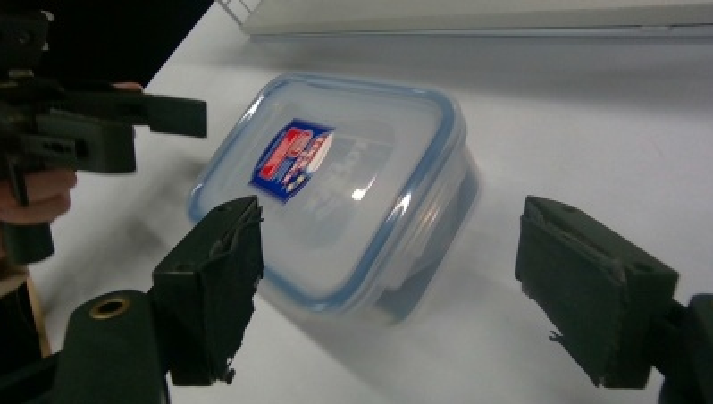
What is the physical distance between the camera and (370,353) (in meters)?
0.162

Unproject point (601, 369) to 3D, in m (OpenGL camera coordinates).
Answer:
(0.045, -0.030, -0.070)

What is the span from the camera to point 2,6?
210 millimetres

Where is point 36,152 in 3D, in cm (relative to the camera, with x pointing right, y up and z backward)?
(-14.3, 2.2, -17.2)

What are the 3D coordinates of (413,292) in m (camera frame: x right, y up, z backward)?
(0.024, -0.038, -0.164)

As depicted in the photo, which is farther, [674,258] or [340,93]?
[340,93]

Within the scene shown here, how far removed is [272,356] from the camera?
0.187 meters

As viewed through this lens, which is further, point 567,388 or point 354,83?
point 354,83

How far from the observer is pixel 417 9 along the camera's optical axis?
23.5 cm

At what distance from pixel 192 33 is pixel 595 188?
19.34 inches

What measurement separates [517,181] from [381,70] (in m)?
0.124

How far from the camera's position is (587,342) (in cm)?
7.4

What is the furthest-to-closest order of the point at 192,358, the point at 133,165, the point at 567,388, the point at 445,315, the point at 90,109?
the point at 90,109, the point at 133,165, the point at 445,315, the point at 567,388, the point at 192,358

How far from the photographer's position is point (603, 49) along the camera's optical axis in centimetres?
17.1

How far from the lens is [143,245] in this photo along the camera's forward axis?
29.7 centimetres

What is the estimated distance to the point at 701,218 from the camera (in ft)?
0.406

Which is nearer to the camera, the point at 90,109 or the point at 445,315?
the point at 445,315

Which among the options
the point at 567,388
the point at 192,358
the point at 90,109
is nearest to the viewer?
the point at 192,358

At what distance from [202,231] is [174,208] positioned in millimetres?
247

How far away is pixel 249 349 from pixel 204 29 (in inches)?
16.04

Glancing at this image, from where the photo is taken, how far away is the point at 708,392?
2.08 inches

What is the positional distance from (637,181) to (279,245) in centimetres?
13.2

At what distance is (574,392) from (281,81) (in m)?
0.179
